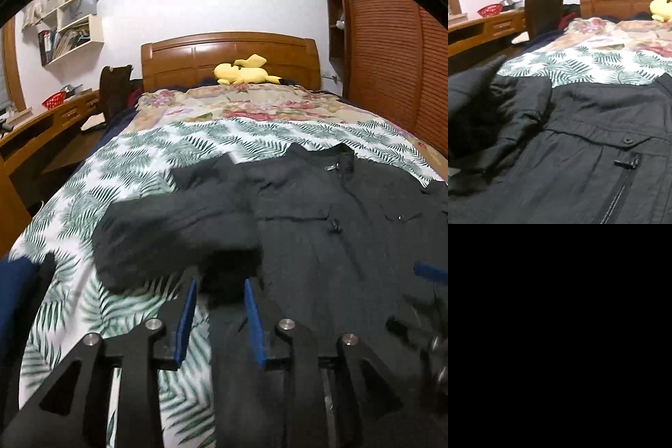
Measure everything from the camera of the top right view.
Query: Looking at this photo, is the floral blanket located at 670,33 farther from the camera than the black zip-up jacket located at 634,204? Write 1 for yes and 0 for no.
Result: 1
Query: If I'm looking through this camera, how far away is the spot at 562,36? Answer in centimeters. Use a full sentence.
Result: The camera sees the spot at 562,36 at a depth of 128.6 cm.
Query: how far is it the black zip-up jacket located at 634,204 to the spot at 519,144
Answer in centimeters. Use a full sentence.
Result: The straight-line distance between the black zip-up jacket located at 634,204 and the spot at 519,144 is 15.6 cm.
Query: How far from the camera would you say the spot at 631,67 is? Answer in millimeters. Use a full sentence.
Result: Looking through the camera, the spot at 631,67 is about 573 mm away.
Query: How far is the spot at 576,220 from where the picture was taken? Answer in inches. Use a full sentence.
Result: Along the camera's viewing axis, the spot at 576,220 is 6.6 in out.
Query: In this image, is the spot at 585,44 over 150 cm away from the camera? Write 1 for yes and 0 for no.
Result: 0
